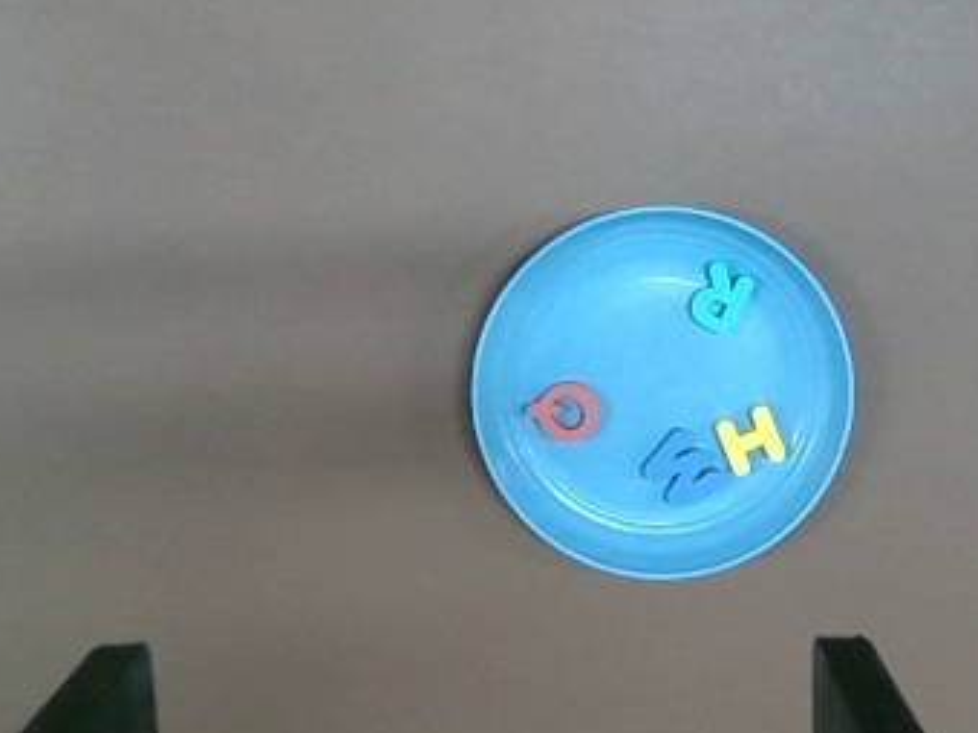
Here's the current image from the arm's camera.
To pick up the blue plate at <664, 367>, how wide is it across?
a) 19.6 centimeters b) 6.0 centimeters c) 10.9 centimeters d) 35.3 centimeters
a
